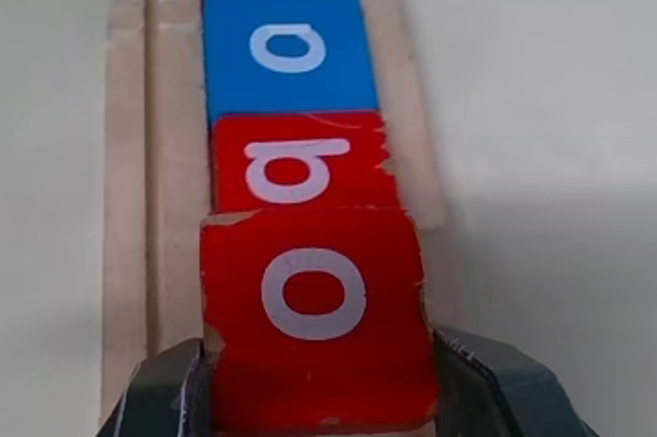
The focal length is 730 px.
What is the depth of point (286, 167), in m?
0.13
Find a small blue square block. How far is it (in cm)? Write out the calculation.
Location: (308, 35)
Edge pixels: (206, 57), (366, 41)
Size in the image = sqrt((366 - 206)^2 + (57 - 41)^2) = 161 px
True size ≈ 3.2 cm
Depth = focal length * true size / size in the image = 730 * 3.2 / 161 = 14.5 cm
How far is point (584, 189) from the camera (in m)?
0.14
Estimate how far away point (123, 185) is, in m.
0.13
